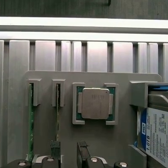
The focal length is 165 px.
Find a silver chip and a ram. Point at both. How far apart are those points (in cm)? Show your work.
Silver chip: at (95, 103), depth ≈ 23.0 cm
Ram: at (57, 120), depth ≈ 22.5 cm
Offset in the image plane ≈ 5.7 cm
Depth offset = 23.0 − 22.5 = 0.5 cm
Distance = √(offset in the image plane² + depth offset²) = √(5.7² + 0.5²) = 5.7 cm
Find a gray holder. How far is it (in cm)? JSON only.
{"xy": [94, 141], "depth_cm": 24.3}
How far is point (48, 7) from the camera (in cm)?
111.2
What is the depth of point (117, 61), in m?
0.25
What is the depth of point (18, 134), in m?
0.25
